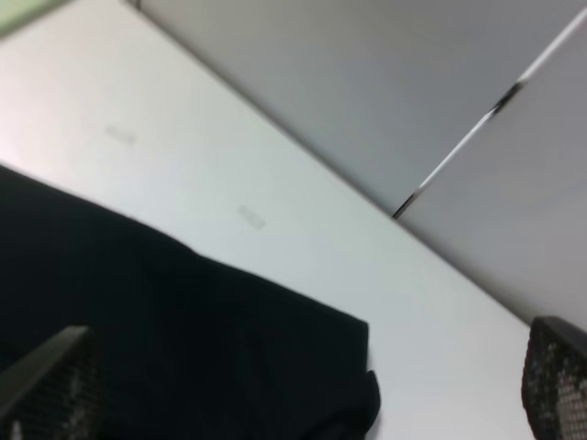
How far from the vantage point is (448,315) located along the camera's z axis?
62.8 centimetres

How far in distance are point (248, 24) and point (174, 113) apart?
0.418 ft

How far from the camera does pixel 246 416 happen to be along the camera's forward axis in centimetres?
46.3

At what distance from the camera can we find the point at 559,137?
484 millimetres

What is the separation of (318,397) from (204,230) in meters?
0.21

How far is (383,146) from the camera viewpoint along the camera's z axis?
1.979ft

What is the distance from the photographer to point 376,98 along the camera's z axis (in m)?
0.57

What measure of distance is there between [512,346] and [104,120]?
0.51m

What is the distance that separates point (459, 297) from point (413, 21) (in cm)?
31.6

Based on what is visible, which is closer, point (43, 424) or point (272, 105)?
point (43, 424)

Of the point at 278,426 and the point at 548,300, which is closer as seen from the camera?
the point at 278,426

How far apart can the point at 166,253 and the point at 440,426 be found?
32.1 centimetres

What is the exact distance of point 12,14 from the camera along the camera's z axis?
24.00 inches

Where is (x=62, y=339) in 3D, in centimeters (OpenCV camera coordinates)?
(-4.6, 2.3, 11.1)

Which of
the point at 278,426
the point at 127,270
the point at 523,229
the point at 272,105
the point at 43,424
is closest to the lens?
the point at 43,424

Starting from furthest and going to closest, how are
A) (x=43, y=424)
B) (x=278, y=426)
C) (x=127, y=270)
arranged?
(x=127, y=270) > (x=278, y=426) > (x=43, y=424)

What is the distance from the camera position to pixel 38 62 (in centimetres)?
60.6

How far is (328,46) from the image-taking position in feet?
1.83

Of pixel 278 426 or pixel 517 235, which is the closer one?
pixel 278 426

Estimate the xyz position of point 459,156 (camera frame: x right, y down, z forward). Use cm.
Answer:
(16.3, -6.4, 55.6)

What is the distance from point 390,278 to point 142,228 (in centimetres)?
27.4

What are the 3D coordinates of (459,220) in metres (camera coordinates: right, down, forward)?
(0.179, 0.000, 0.615)

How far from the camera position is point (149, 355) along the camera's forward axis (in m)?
0.46
